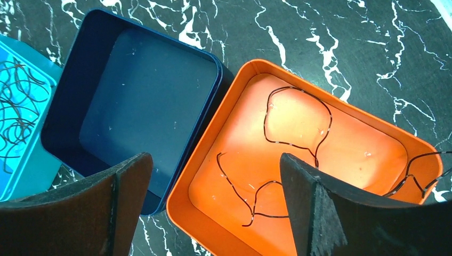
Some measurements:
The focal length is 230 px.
How far ahead along the tool axis is the shallow orange plastic tray located at (x=368, y=149) from the TCP? Give it in cm. Number only. Answer: 5.2
If the gripper were to line up with the shallow orange plastic tray located at (x=368, y=149), would it shift left or right? Answer: right
In the direction the gripper is pointing, how far off is the dark navy plastic tray located at (x=143, y=85)? Give it in cm. Number only. Answer: 16.1
Sighting down the gripper, is the dark navy plastic tray located at (x=143, y=85) within 5 cm of that line? Yes or no? Answer: No
